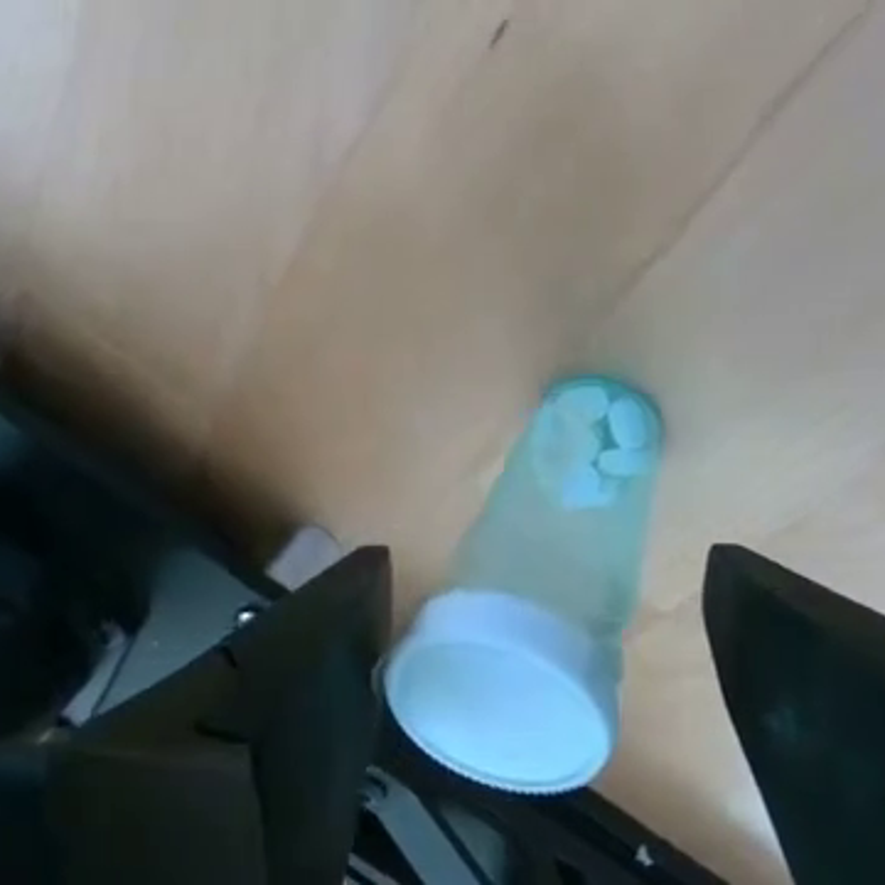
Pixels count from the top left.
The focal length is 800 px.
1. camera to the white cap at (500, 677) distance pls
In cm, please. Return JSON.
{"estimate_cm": 9}
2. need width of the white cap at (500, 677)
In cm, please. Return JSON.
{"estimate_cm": 3}
